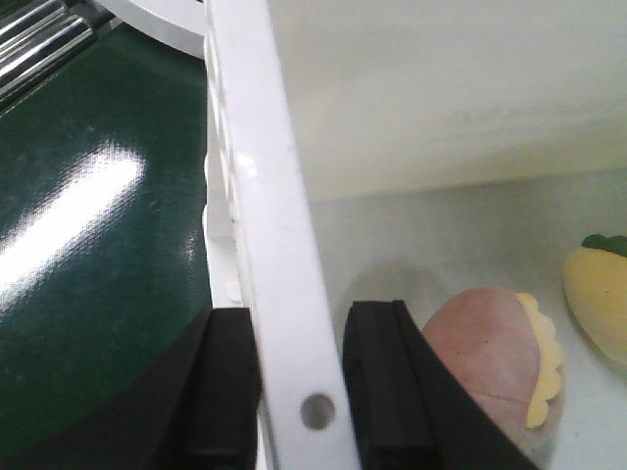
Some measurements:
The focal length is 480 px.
### Taking depth into account, what's the distance between the point at [451, 231] and the point at [415, 212], in centimeters?
3.0

### Say which is nearer to the lens: the point at [415, 212] or the point at [355, 138].
point at [355, 138]

### Distance of the point at [441, 296] from the lens, in centimeters?
34.1

